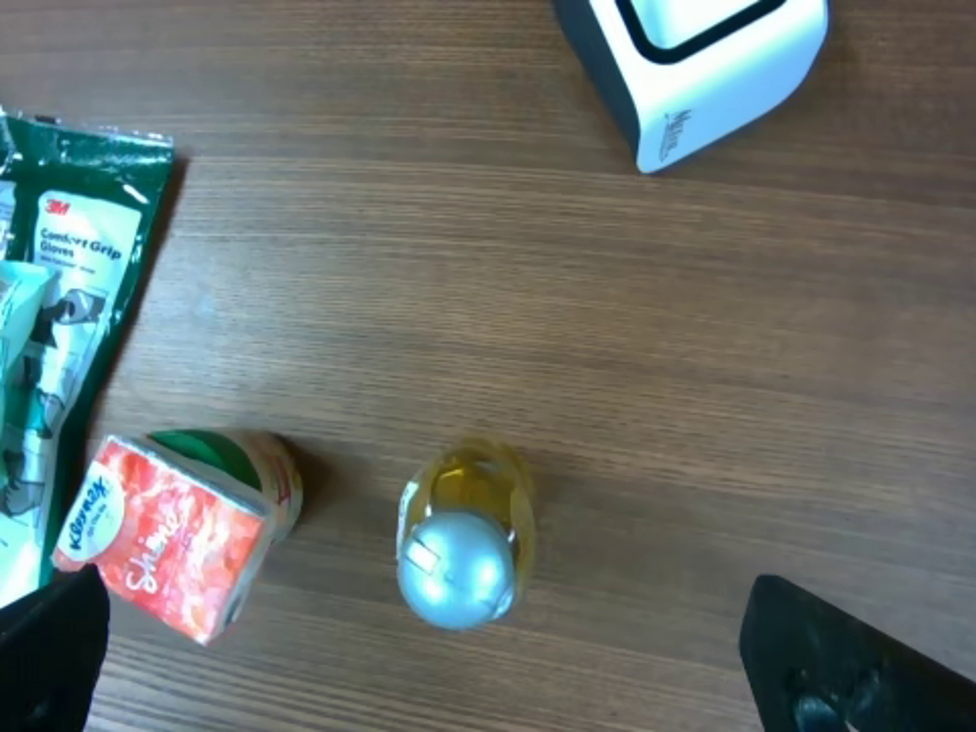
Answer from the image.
Question: Give me the range from the camera to the orange pack located at (171,527).
Answer: 9.5 inches.

Question: Could a parallel gripper set to 5 inches close around the orange pack located at (171,527)?
Answer: Yes.

